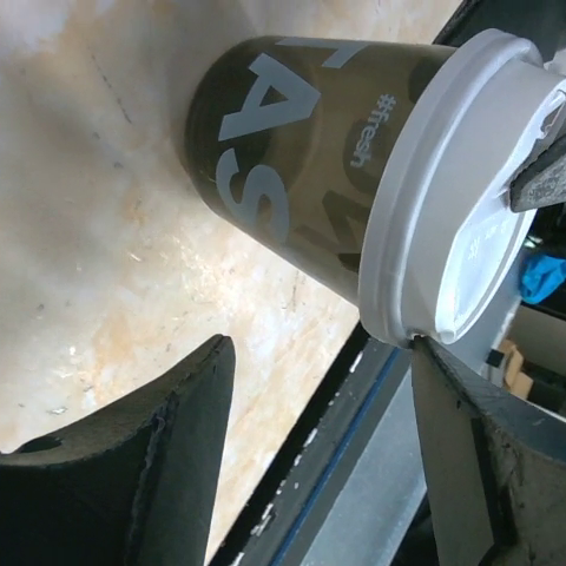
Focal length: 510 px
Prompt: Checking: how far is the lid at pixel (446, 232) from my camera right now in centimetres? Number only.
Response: 11.6

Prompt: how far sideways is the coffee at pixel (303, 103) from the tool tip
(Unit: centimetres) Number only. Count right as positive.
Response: -0.5

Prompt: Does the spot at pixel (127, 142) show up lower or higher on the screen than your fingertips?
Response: higher

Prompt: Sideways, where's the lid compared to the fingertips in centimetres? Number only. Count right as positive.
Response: 2.8

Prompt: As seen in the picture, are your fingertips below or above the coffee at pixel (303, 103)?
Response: below

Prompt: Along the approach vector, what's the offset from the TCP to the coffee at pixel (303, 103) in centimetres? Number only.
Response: 4.3

